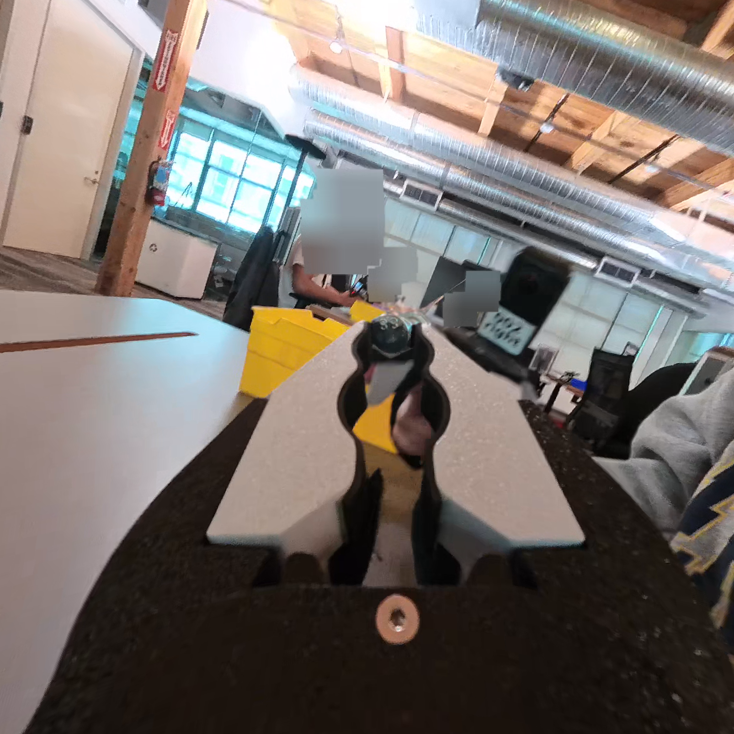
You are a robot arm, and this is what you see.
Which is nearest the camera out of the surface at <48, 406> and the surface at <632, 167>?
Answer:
Between the surface at <48, 406> and the surface at <632, 167>, the one closer to the camera is the surface at <48, 406>.
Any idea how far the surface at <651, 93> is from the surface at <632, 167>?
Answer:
The 3D distance between the surface at <651, 93> and the surface at <632, 167> comes to 2.44 m.
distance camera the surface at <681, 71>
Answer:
From the viewpoint of this photo, the surface at <681, 71> is 2.00 m away.
